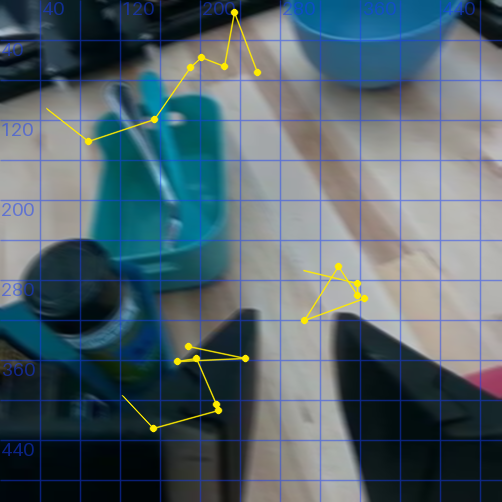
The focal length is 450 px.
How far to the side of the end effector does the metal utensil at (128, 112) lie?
left by 11 cm
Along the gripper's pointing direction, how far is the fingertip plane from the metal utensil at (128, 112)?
roughly 28 cm
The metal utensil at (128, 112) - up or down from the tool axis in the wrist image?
up
